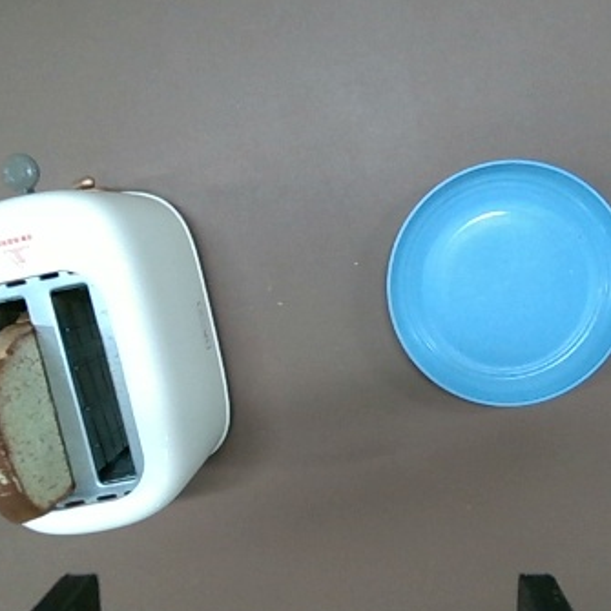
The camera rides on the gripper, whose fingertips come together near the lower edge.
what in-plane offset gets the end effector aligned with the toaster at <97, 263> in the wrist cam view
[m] Left 0.151 meters, up 0.074 meters
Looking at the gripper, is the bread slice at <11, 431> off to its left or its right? Left
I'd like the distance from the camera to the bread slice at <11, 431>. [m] 0.392 meters
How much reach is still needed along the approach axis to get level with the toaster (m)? 0.281 meters
